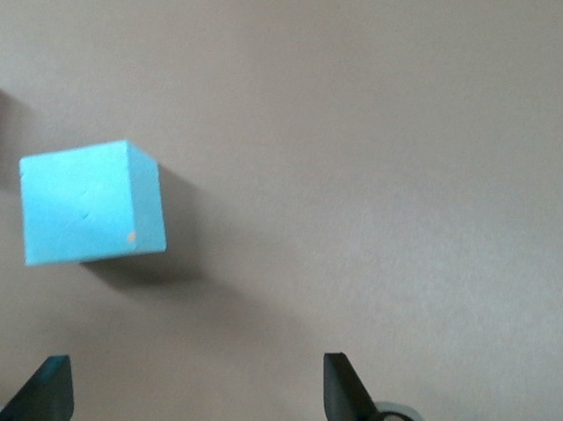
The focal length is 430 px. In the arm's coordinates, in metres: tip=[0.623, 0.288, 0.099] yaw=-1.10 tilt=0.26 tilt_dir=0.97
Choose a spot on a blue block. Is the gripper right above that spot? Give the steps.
Blue block: at (93, 207)
Going straight down, the gripper lands at: (229, 318)
Offset right in the image ≈ -0.063 m
Offset up in the image ≈ 0.065 m
Image right, in the arm's axes = (cos(yaw), sin(yaw)) = (cos(-1.10), sin(-1.10)) = (0.454, -0.891)
Image up, in the arm's axes = (-sin(yaw), cos(yaw)) = (0.891, 0.454)
Move = offset right * image right + offset up * image up = -0.063 * (0.454, -0.891) + 0.065 * (0.891, 0.454) = (0.029, 0.086) m
Goal = tip + move = (0.623, 0.288) + (0.029, 0.086) = (0.652, 0.374) m
Distance to move = sqrt(0.029^2 + 0.086^2) = 0.091 m
Lined up (within 0.02 m)? 0.091 >= 0.02, so no
